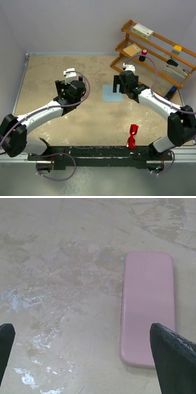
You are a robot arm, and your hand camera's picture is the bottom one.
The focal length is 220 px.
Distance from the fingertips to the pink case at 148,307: 16.7 cm.
